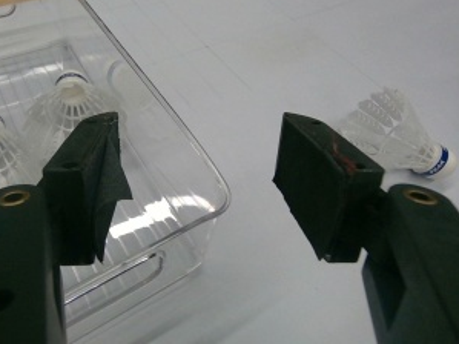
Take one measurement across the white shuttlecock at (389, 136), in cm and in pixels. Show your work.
Actual size ≈ 6.9 cm
Endpoints: (361, 101), (418, 174)
Size in pixels = √((418 - 361)² + (174 - 101)²) = 93 px
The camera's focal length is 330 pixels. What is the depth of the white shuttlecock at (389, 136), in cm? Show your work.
Depth = focal length × actual size / size in pixels = 330 × 6.9 / 93 = 24.5 cm
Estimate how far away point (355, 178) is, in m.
0.077
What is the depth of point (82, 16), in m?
0.244
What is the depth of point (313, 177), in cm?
9.0
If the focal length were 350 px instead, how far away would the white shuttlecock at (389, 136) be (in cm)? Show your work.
Depth = focal length × actual size / size in pixels = 350 × 6.9 / 93 = 26.0 cm
